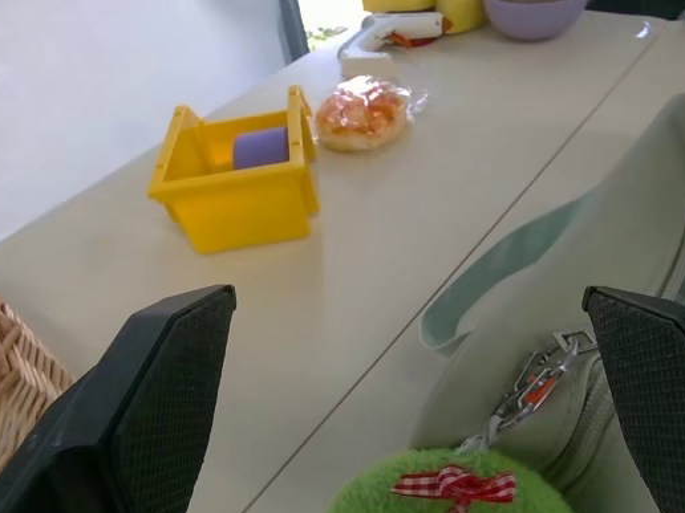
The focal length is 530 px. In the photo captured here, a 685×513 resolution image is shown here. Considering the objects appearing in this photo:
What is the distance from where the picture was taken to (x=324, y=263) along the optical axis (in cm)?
42.0

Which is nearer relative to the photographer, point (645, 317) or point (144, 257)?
point (645, 317)

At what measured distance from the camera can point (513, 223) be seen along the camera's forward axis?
421 mm

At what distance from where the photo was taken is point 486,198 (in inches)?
17.68

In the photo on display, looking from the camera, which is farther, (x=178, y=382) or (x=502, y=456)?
(x=502, y=456)

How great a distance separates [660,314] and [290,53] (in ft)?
3.703

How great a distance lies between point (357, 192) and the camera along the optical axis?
1.576 ft

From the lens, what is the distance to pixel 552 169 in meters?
0.466

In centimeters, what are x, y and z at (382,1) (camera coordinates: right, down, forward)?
(5.6, -35.1, 72.1)

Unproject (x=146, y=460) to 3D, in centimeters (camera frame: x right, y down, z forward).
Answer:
(-2.4, 2.5, 6.5)

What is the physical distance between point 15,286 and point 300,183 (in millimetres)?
272

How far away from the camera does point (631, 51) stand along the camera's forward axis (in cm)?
62.6

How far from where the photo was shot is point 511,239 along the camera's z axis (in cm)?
35.2

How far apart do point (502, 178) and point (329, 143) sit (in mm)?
174

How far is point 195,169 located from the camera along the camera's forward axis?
49.8cm

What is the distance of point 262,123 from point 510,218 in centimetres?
25.5

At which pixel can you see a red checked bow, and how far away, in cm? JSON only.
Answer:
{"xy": [458, 485], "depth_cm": 15.8}

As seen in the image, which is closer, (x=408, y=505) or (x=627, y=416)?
(x=627, y=416)
